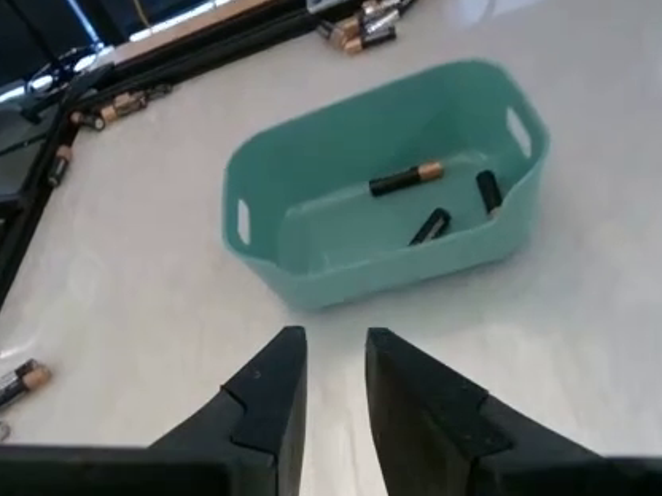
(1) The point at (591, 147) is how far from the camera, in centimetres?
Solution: 30.4
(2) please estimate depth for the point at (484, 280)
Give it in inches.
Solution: 10.6
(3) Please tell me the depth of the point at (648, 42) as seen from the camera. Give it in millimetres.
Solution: 345
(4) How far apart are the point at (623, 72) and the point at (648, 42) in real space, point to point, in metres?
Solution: 0.030
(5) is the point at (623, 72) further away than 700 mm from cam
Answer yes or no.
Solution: No.
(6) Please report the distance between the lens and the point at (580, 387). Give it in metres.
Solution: 0.223
